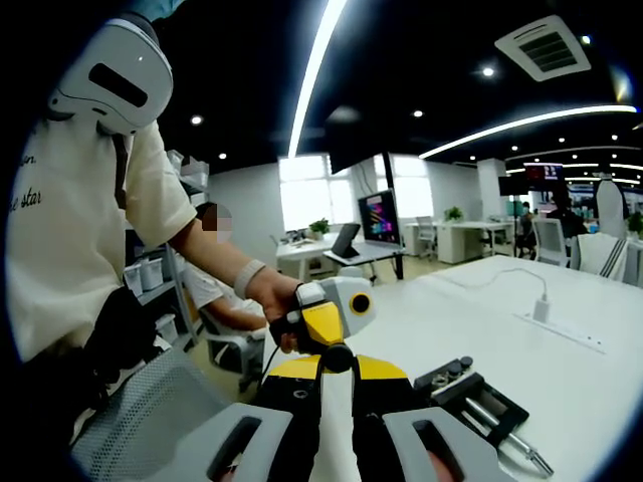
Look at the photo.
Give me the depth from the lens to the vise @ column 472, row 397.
0.179 m
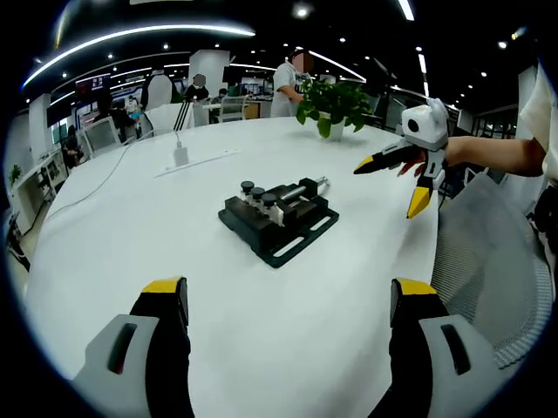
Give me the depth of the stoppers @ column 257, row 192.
0.227 m
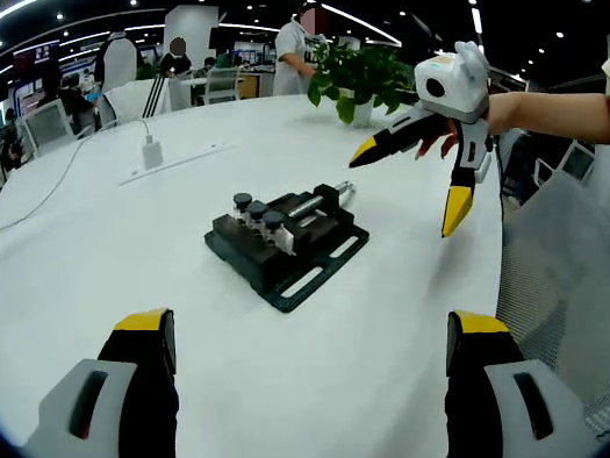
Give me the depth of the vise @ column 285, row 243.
0.220 m
